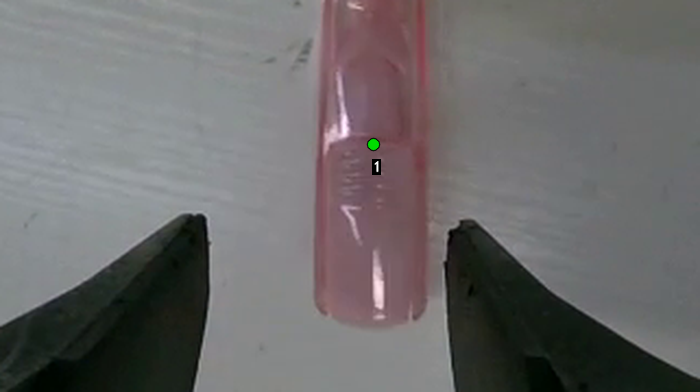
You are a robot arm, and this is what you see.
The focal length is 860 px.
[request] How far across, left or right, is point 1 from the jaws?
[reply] right by 0.9 cm
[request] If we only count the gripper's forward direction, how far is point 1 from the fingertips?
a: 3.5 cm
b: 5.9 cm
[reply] a
